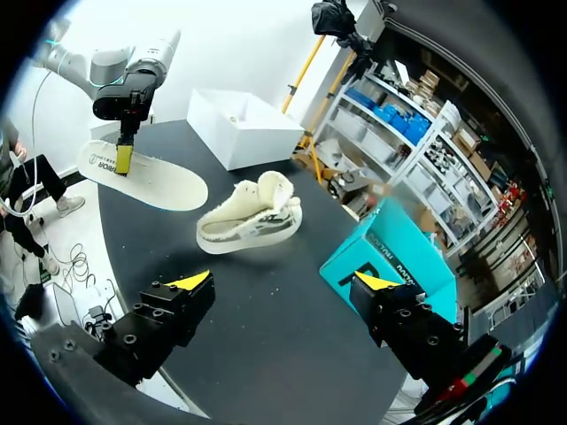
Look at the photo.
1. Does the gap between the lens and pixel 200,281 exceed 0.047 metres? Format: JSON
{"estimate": true}
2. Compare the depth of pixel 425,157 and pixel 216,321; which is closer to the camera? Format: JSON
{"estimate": "pixel 216,321"}
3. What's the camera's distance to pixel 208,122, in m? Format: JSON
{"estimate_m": 0.53}
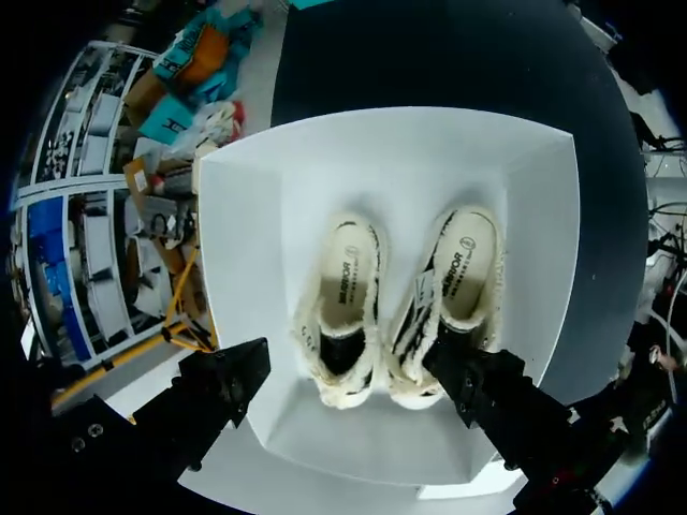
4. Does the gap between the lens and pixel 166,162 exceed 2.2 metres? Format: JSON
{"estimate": false}
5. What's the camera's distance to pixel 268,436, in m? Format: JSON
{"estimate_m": 0.25}
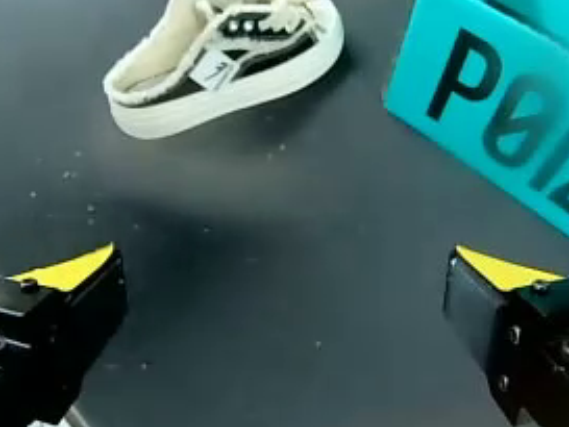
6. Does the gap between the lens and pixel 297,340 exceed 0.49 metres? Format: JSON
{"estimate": false}
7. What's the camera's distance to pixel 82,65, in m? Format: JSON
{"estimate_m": 0.43}
